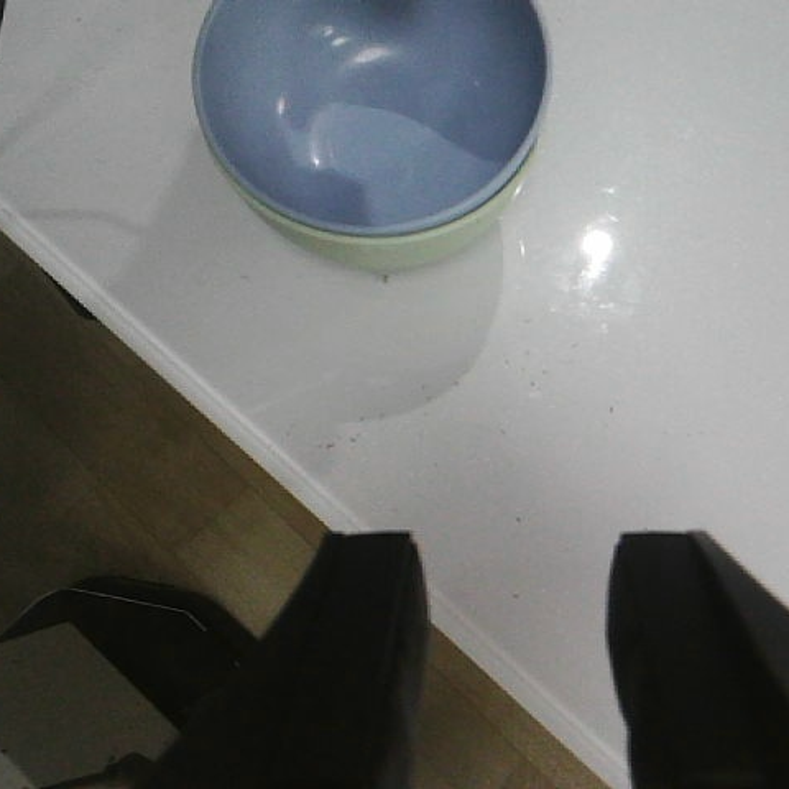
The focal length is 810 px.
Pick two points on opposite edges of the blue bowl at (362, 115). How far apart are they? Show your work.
True span ≈ 12.7 cm
Opposite edges: (199, 118), (538, 118)
Span in the image = 538 − 199 = 339 px
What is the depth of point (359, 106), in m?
0.371
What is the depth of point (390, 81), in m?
0.368
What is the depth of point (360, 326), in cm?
34.7
